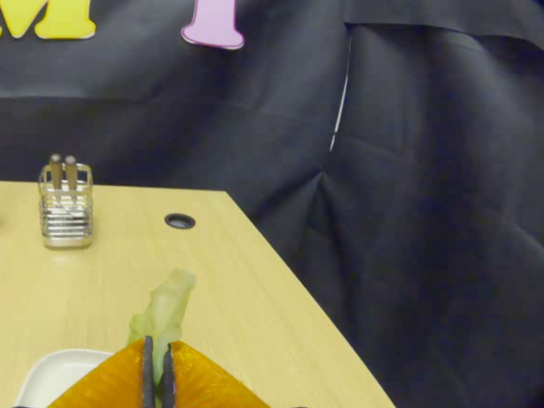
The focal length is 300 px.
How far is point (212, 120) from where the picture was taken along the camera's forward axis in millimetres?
778

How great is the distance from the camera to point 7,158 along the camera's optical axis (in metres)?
0.513

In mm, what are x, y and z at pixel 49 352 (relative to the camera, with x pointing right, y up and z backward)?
(-202, -173, -200)

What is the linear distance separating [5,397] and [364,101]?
1002mm

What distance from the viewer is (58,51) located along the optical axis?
0.487 m

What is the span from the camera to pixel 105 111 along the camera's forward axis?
61.9 centimetres

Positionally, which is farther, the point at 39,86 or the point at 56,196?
the point at 39,86

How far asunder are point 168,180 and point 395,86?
71.6cm

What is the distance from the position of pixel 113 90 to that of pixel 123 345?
2.123ft

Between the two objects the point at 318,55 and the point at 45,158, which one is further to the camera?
the point at 318,55

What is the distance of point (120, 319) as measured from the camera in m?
0.284

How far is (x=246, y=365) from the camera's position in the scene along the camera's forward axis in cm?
27.6

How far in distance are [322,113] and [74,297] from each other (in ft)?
2.744

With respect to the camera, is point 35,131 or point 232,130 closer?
point 35,131

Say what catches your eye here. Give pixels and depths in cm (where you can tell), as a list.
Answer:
- leafy greens (163,312)
- white tray (54,375): 17.1 cm
- wooden table (12,295): 23.5 cm

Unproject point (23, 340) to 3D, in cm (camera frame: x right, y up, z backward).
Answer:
(-23.2, -16.4, -19.5)

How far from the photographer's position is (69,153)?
61.2 cm

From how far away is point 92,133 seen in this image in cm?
62.5
